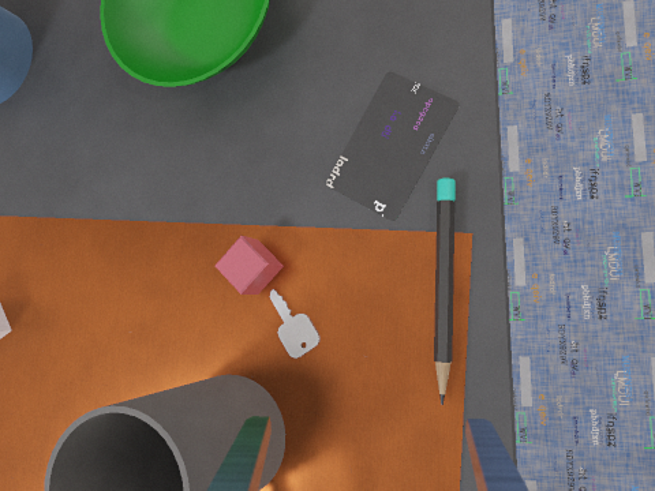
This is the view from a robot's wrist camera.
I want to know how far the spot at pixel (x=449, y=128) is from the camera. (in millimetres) Approx. 322 millimetres
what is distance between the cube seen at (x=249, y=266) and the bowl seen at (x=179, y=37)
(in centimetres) Approx. 18.8 centimetres
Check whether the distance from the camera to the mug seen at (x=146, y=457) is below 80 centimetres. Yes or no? Yes
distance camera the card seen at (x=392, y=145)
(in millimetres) Approx. 332 millimetres
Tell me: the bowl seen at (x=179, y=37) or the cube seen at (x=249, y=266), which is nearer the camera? The cube
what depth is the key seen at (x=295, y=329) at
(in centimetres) Approx. 33.6 centimetres
